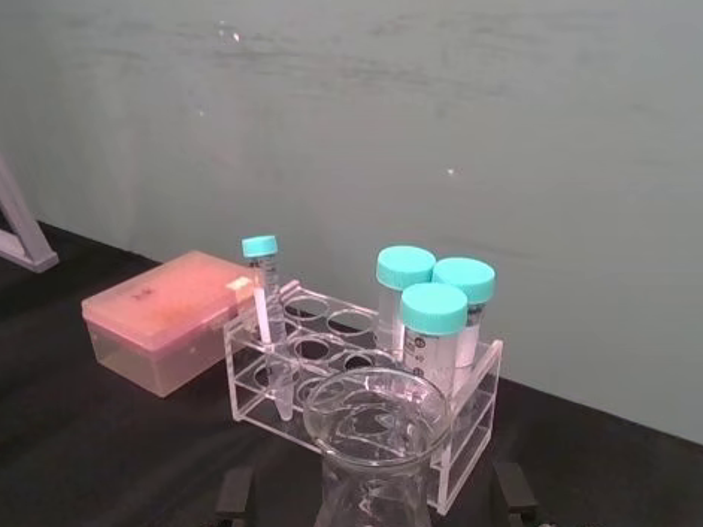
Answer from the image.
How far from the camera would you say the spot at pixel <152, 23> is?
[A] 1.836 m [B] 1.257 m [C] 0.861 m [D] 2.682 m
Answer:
[C]
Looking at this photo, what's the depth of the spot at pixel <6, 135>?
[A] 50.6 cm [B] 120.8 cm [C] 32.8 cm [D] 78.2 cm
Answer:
[B]
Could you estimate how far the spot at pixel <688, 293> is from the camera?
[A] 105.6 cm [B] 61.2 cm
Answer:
[B]
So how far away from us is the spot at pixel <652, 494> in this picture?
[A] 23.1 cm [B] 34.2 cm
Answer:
[B]
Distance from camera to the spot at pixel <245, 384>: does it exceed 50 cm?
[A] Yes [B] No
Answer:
[B]
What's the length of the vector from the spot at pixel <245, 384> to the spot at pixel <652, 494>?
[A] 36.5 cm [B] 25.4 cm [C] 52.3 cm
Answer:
[B]
